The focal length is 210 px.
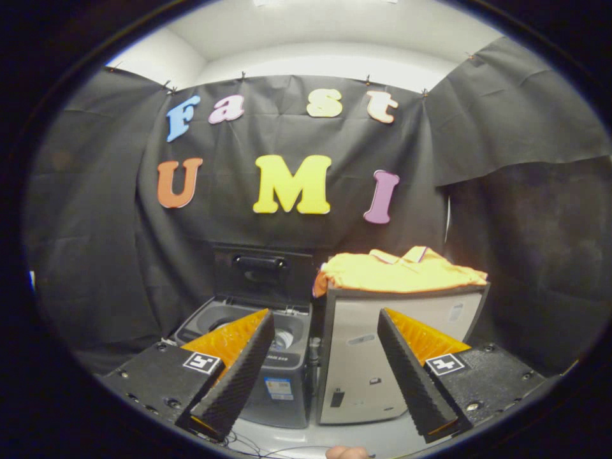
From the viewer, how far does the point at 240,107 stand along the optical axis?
34.72 inches

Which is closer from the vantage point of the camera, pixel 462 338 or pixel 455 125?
pixel 462 338

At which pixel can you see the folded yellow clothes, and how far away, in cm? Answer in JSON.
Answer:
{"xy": [398, 271], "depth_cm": 43.4}

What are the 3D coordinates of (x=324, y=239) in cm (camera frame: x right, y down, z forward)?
(8.3, 5.2, 94.2)

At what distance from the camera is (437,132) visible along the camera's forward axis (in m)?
0.778

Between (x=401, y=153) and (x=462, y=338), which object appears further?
(x=401, y=153)

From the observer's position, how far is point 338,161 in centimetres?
89.7

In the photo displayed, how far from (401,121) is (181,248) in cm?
142.8

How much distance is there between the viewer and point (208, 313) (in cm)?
58.5

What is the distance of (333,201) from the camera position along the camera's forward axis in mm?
925

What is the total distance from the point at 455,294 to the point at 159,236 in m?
1.336

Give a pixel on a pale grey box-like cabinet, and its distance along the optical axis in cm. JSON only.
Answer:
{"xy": [357, 357], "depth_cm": 38.0}

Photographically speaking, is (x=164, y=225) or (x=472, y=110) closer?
(x=472, y=110)

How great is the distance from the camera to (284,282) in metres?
0.659

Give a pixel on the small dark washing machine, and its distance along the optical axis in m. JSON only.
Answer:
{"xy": [274, 376], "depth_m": 0.404}

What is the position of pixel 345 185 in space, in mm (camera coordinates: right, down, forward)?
(177, -232, 916)

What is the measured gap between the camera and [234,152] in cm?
91.4

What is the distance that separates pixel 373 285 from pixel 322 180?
26.74 inches

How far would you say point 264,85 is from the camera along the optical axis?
869 mm

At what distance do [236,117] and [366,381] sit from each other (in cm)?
137.4
